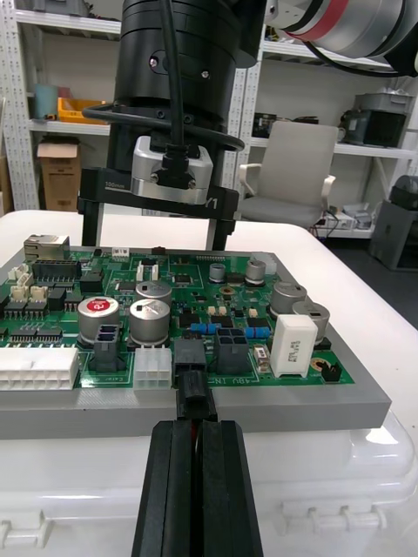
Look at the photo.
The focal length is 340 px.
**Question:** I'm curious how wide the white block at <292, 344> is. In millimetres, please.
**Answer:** 16 mm

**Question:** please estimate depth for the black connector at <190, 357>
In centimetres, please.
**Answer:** 12.9 cm

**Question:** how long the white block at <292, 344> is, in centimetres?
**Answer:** 2.5 cm

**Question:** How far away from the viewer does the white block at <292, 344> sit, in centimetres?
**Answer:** 13.4 cm

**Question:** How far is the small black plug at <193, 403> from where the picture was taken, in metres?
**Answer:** 0.110 m

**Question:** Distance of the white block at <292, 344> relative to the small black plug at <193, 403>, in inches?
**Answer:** 1.9 in

